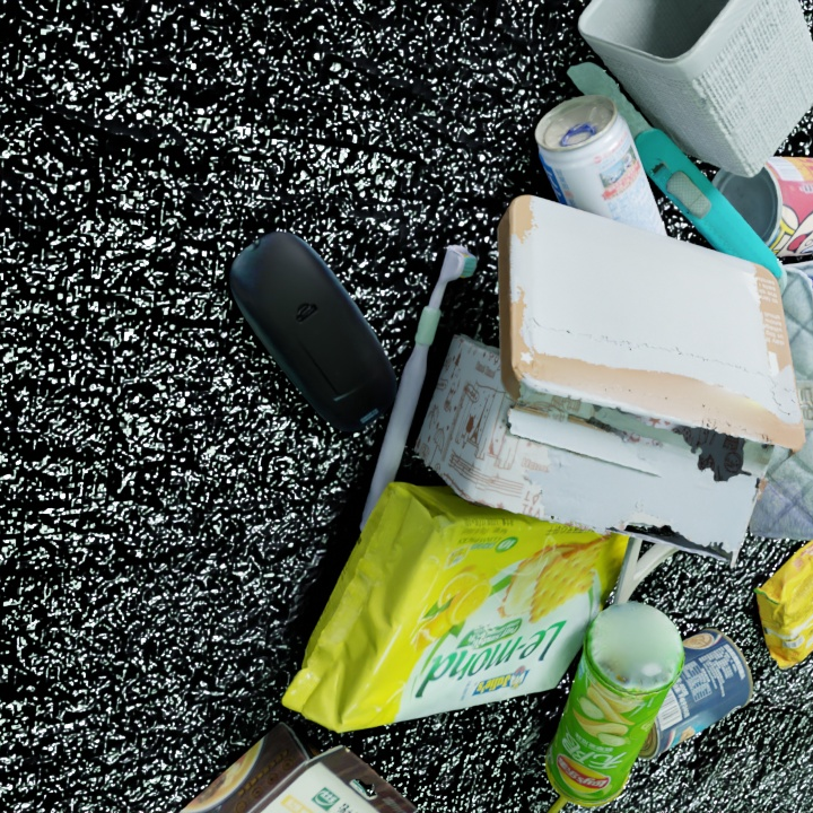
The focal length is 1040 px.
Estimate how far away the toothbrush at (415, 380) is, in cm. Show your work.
Opposite edges: (465, 247), (361, 526)
True size parallel to the image plane: about 17.8 cm
Apparent size = sqrt((465 - 361)^2 + (526 - 247)^2) = 298 px
Depth = focal length * true size / apparent size = 1040 * 17.8 / 298 = 62.1 cm
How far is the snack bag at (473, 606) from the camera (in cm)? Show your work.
Opposite edges: (445, 487), (335, 731)
True size parallel to the image plane: about 17.6 cm
Apparent size = sqrt((445 - 335)^2 + (731 - 487)^2) = 268 px
Depth = focal length * true size / apparent size = 1040 * 17.6 / 268 = 68.3 cm
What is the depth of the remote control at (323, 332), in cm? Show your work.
Opposite edges: (250, 245), (378, 417)
True size parallel to the image plane: about 11.6 cm
Apparent size = sqrt((378 - 250)^2 + (417 - 245)^2) = 214 px
Depth = focal length * true size / apparent size = 1040 * 11.6 / 214 = 56.4 cm
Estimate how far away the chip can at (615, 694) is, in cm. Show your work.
Opposite edges: (648, 605), (582, 807)
True size parallel to the image plane: about 16.2 cm
Apparent size = sqrt((648 - 582)^2 + (807 - 605)^2) = 213 px
Depth = focal length * true size / apparent size = 1040 * 16.2 / 213 = 79.1 cm
